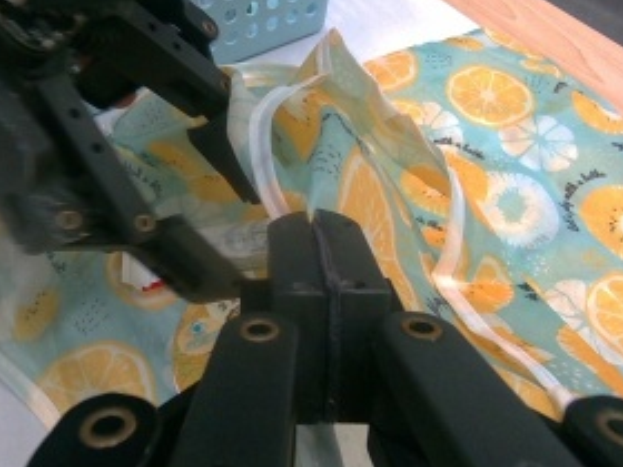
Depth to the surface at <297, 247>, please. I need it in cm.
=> Somewhere near 10.0 cm.
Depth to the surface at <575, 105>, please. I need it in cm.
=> Somewhere near 30.4 cm.
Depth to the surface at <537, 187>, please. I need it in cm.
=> Somewhere near 27.2 cm.
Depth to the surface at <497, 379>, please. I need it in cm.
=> Somewhere near 6.4 cm.
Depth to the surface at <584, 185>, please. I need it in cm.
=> Somewhere near 27.3 cm.
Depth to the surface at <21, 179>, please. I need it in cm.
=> Somewhere near 10.6 cm.
